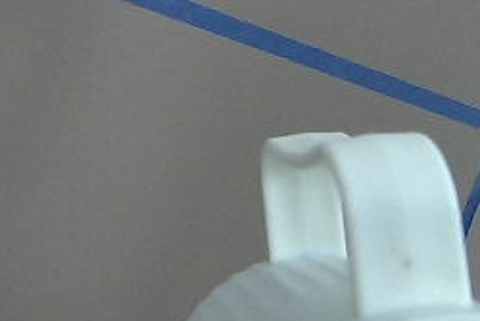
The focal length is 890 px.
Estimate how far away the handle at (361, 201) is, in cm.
15.3
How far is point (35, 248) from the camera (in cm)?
37.5
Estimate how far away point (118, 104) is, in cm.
37.8
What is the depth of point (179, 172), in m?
0.398
